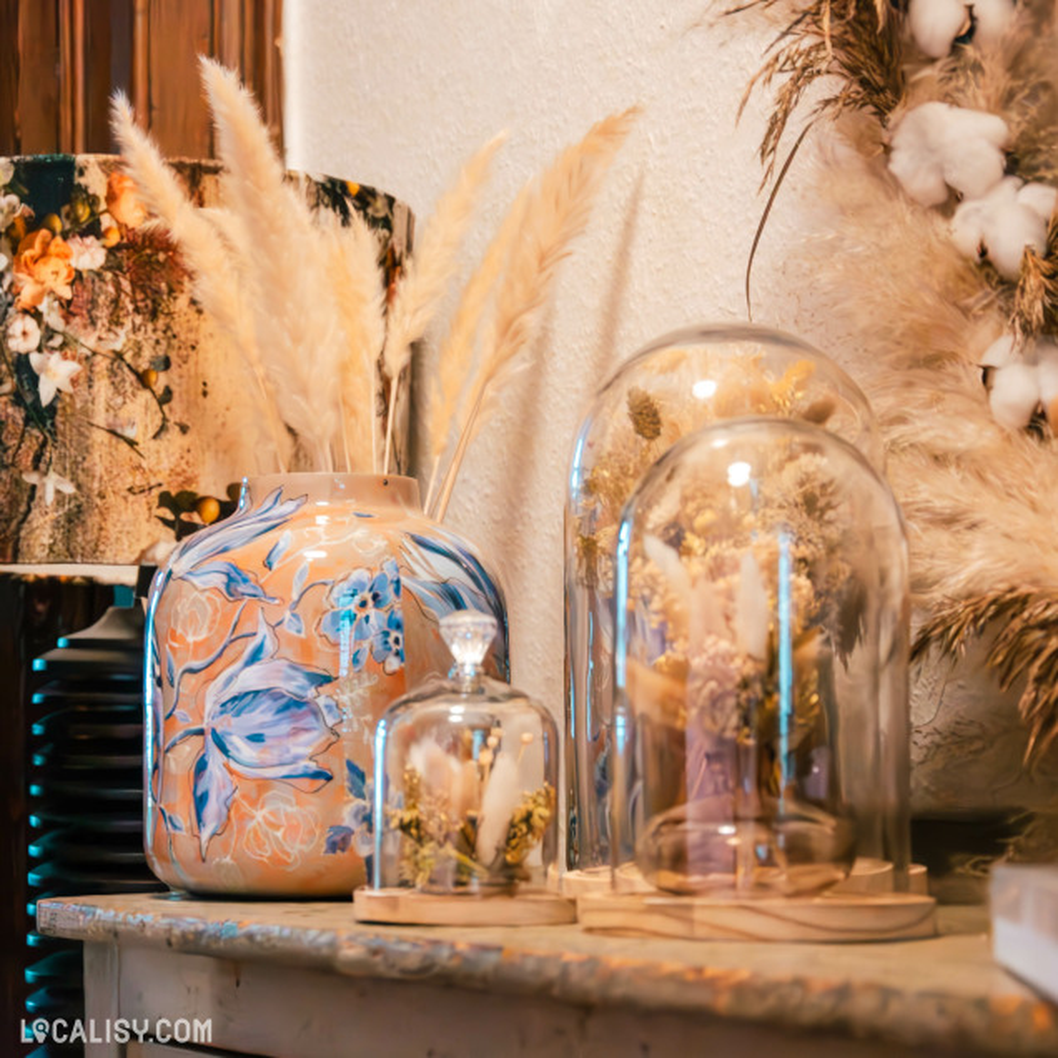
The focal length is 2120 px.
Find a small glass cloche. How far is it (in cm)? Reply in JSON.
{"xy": [464, 781], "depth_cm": 98.2}
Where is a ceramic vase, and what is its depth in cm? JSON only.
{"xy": [291, 677], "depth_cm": 109.0}
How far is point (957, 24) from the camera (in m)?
1.112
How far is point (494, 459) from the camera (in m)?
1.475
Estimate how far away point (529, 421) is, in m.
1.442
